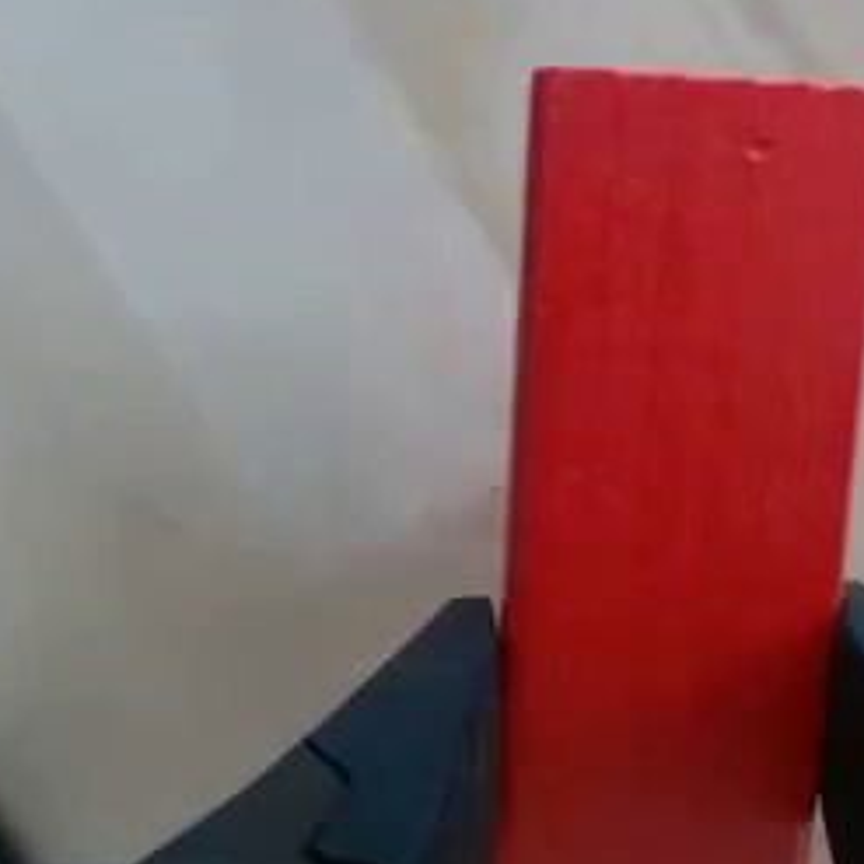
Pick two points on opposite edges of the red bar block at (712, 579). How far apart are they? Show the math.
Actual size ~ 2.8 cm
Endpoints: (504, 568), (842, 587)
Size in pixels = sqrt((842 - 504)**2 + (587 - 568)**2) = 339 px
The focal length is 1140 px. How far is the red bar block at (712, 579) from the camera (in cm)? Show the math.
Depth = focal length * actual size / size in pixels = 1140 * 2.8 / 339 = 9.4 cm
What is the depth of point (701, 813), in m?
0.097
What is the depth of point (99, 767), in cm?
14.6
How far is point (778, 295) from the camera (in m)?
0.091
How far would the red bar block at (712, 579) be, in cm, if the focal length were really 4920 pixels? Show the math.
Depth = focal length * actual size / size in pixels = 4920 * 2.8 / 339 = 40.6 cm
